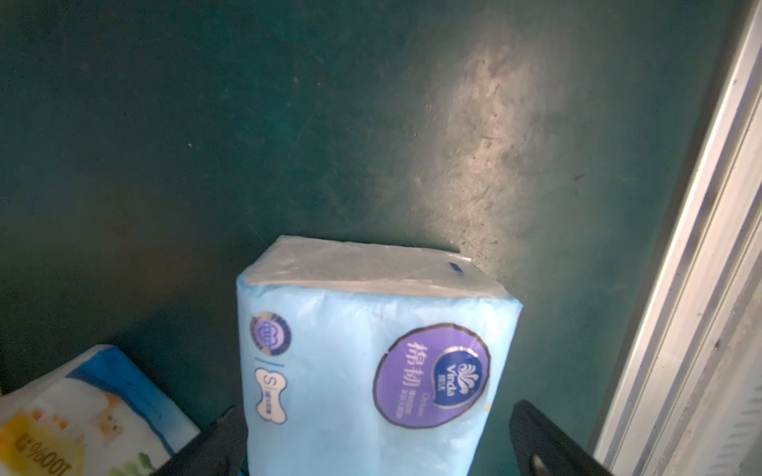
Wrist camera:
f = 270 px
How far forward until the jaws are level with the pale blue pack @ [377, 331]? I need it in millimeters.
Approx. 6 mm.
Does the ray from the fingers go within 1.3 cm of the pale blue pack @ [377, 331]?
No.
